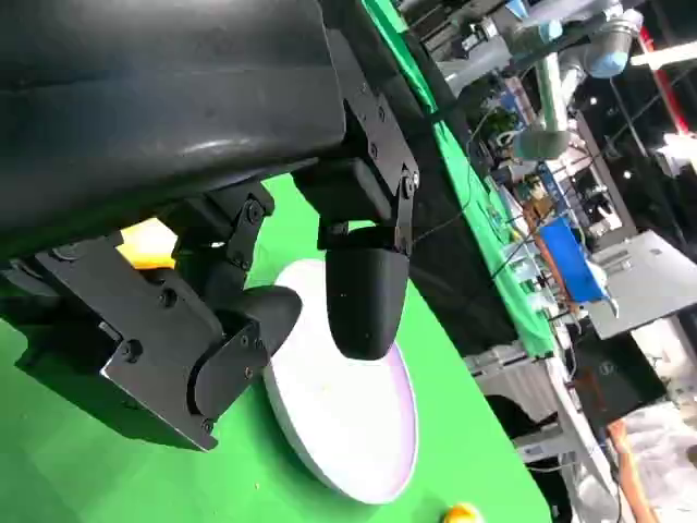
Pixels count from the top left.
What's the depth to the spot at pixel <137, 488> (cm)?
I'd estimate 19.0 cm.
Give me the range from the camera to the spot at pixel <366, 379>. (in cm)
About 39.8 cm from the camera.
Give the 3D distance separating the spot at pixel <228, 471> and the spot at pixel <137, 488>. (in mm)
53 mm or so.
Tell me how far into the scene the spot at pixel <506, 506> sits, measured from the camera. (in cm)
Roughly 56.4 cm from the viewpoint.
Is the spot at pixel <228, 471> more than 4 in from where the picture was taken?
yep
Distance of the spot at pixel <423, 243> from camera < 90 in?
yep
